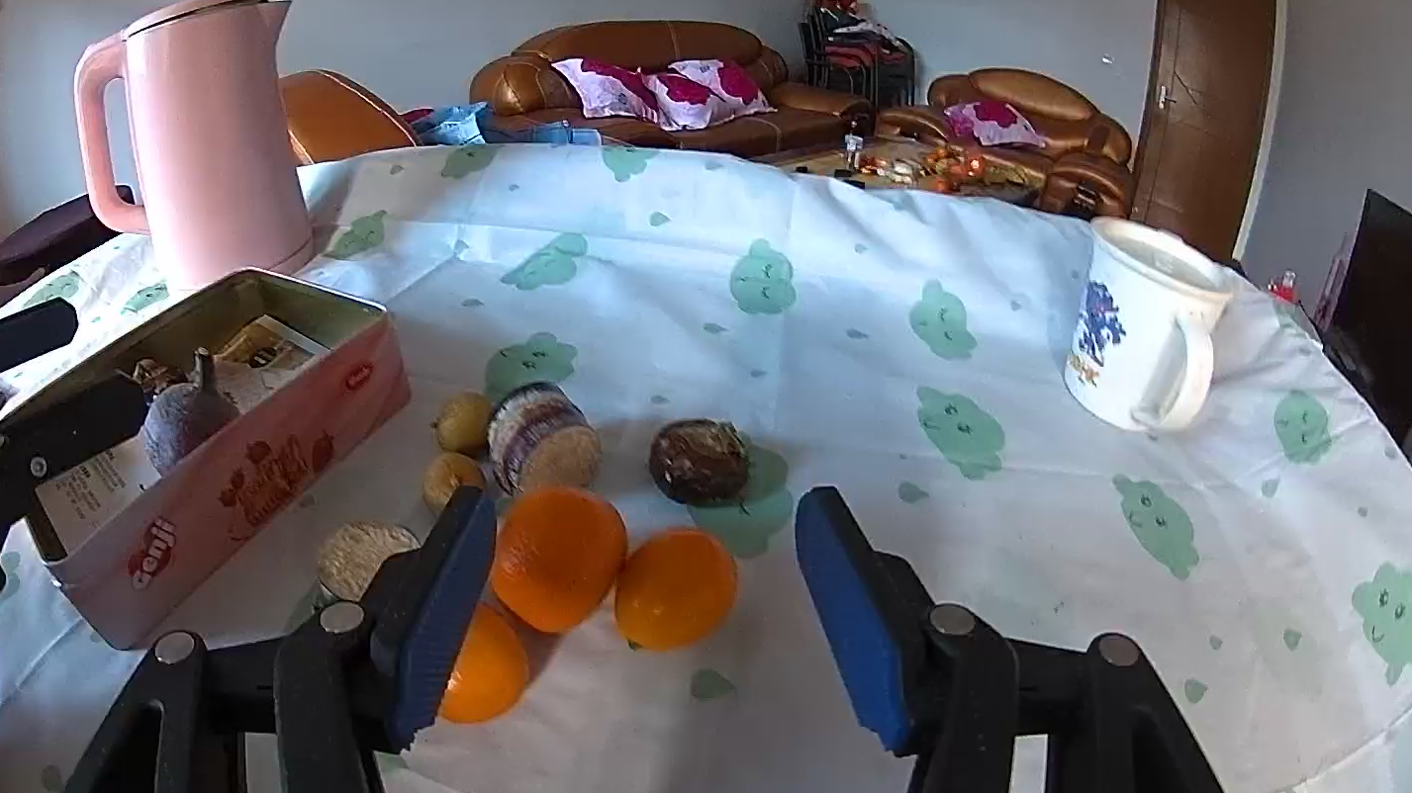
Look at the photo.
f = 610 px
(1) closest to cam between the dark brown fruit and the pink kettle?
Solution: The dark brown fruit
(2) Hey, which is nearer the camera, the tablecloth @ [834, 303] or the white mug?
Solution: The white mug
(3) Checking: how far is the purple round root @ [186, 416] from the white mug @ [1141, 332] (mm)?
Solution: 452 mm
(4) Judging by the image, how wide do you think the dark brown fruit is (mm)?
Solution: 40 mm
(5) How far away does the purple round root sit from the point where this was shot (mm)?
Solution: 200 mm
